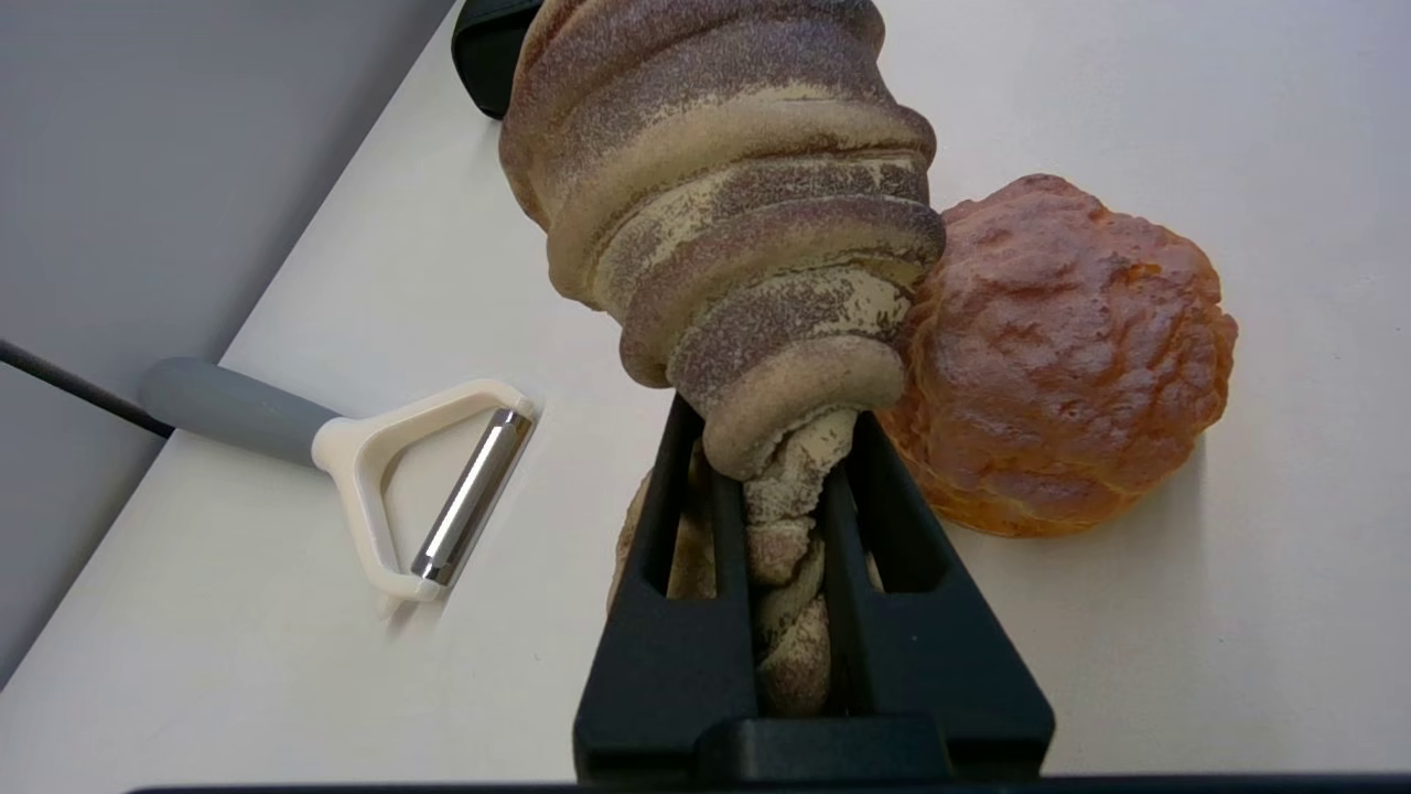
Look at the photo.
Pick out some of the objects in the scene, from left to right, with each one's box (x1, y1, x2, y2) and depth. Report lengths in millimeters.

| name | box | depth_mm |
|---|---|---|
| white and gray peeler | [140, 358, 536, 611] | 237 |
| black plastic object | [452, 0, 541, 119] | 267 |
| black plastic object | [574, 397, 1054, 786] | 68 |
| golden brown bun | [881, 174, 1237, 537] | 117 |

